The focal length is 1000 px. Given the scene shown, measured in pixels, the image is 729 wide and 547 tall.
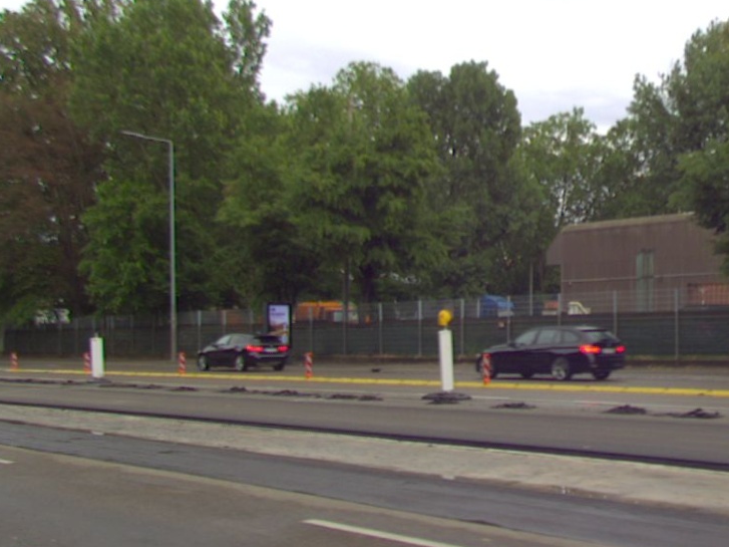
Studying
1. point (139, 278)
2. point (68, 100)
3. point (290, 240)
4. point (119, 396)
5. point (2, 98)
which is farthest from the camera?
point (2, 98)

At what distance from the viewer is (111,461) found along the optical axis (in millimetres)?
10540

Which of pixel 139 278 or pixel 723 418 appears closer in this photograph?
pixel 723 418

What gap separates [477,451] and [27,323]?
65963mm

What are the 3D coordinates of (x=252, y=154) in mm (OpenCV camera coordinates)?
(-4858, -5254, 47779)

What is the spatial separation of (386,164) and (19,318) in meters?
34.6

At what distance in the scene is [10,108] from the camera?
6588 cm

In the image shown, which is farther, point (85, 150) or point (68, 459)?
point (85, 150)

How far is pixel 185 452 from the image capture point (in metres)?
11.0

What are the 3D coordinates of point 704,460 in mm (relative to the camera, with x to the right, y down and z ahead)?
(3106, 1662, 8762)

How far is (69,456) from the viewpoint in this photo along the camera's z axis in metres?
10.9

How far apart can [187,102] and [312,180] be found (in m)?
16.6

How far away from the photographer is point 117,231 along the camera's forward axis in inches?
2178

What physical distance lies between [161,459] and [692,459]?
5.26 meters

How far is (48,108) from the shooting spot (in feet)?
215

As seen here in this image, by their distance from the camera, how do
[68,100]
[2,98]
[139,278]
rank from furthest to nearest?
[2,98]
[68,100]
[139,278]

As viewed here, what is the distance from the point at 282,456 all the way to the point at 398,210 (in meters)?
31.0

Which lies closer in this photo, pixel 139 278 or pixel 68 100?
pixel 139 278

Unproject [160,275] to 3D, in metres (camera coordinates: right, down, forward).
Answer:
(-10.10, 0.14, 54.25)

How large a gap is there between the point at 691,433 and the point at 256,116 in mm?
49248

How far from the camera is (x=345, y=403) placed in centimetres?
1571

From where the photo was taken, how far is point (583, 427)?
11.1 meters

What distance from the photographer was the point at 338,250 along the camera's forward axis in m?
43.1
